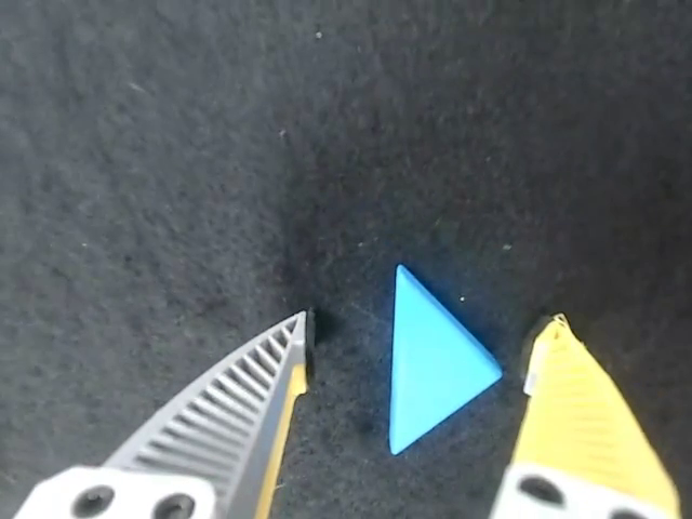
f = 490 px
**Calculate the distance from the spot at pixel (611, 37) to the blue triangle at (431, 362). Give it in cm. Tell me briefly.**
From the spot at pixel (611, 37) to the blue triangle at (431, 362) it is 7.1 cm.

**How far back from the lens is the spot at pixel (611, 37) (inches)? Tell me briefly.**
The distance between the lens and the spot at pixel (611, 37) is 3.5 in.

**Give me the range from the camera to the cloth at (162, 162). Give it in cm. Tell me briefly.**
The cloth at (162, 162) is at a depth of 10.2 cm.

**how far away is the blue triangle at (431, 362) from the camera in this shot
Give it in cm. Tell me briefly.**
Relative to the camera, the blue triangle at (431, 362) sits at a depth of 10.6 cm.

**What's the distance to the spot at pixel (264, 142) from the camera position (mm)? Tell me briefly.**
The spot at pixel (264, 142) is at a depth of 99 mm.

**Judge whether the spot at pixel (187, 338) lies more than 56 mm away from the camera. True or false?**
True.

